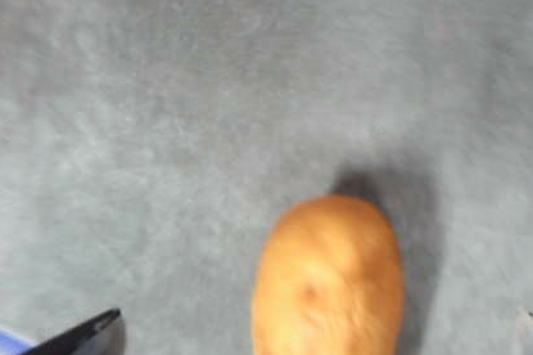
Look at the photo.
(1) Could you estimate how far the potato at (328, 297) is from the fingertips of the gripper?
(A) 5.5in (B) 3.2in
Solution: (B)
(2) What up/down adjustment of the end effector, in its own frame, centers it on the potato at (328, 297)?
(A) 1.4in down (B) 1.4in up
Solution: (A)
